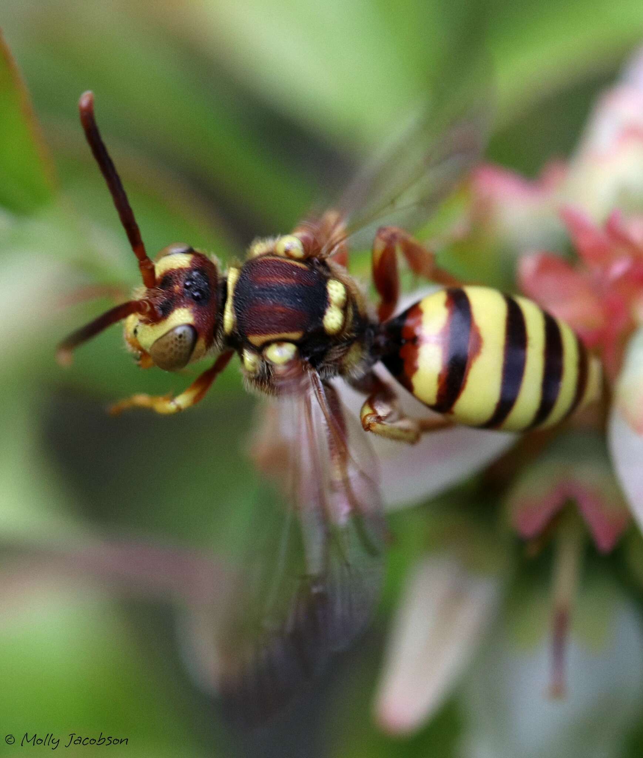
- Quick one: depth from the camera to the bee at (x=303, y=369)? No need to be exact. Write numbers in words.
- Three centimetres.
